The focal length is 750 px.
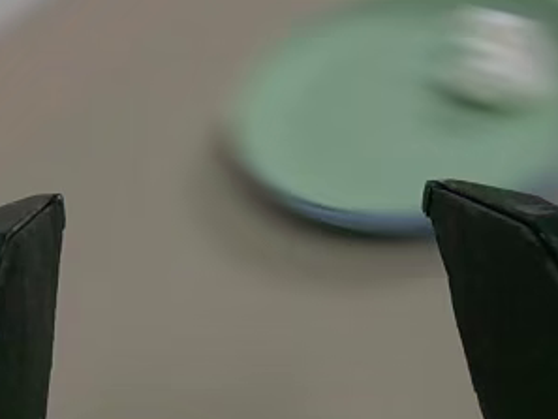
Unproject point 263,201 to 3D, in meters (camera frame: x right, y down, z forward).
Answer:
(-0.008, -0.004, 0.376)

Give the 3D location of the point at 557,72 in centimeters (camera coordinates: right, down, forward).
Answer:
(14.0, -7.0, 39.0)

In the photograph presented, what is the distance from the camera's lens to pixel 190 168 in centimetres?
40.4

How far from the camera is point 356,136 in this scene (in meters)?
0.385

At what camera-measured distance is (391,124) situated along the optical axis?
0.388m

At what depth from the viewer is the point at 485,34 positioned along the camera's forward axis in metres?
0.417

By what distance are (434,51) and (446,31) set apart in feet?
0.065

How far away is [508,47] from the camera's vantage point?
1.344 ft

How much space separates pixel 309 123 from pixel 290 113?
0.047 ft

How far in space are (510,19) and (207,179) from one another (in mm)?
191

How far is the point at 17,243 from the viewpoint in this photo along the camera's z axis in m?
0.077

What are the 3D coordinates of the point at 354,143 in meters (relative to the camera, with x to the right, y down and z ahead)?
(0.037, -0.034, 0.381)

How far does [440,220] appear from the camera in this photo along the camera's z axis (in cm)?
10.6

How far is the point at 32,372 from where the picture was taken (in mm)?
79

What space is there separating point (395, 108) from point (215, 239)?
0.398 ft

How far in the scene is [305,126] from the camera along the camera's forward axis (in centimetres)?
39.5
